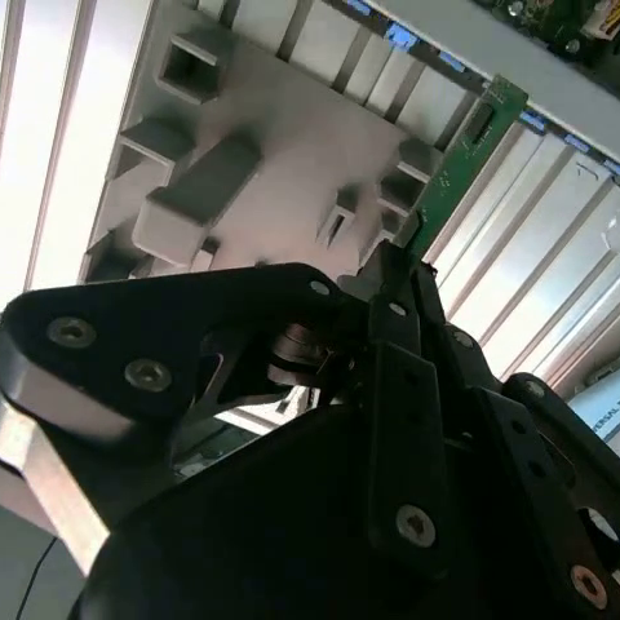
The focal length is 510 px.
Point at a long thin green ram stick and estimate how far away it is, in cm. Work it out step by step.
Location: (501, 103)
Opposite edges: (408, 244), (514, 86)
Apparent span = sqrt((514 - 408)^2 + (244 - 86)^2) = 190 px
True span ≈ 5.6 cm
Depth = focal length * true span / apparent span = 510 * 5.6 / 190 = 15.0 cm
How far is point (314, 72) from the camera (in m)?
0.33
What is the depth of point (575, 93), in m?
0.17
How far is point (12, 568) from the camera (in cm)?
147.7
